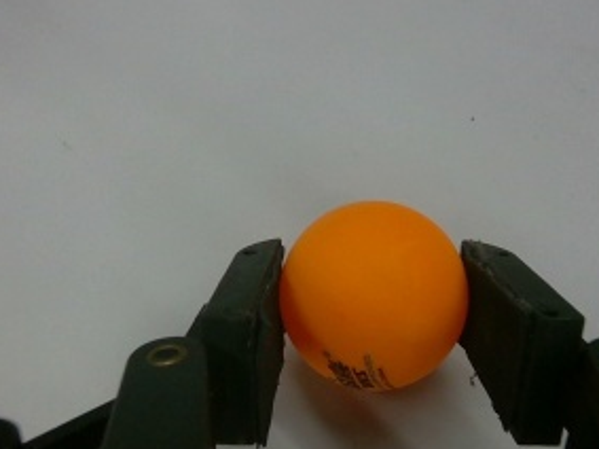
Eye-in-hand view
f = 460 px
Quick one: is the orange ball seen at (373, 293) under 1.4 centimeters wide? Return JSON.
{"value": false}
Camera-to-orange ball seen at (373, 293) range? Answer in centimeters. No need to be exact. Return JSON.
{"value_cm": 7}
